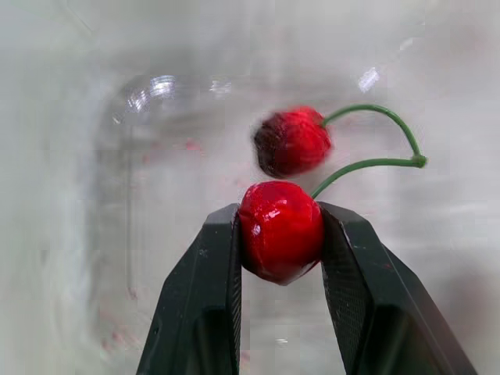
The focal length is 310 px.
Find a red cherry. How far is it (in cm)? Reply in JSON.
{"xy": [280, 218], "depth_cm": 8.0}
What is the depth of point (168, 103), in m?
0.139
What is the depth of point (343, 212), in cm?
8.6
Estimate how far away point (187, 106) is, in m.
0.139
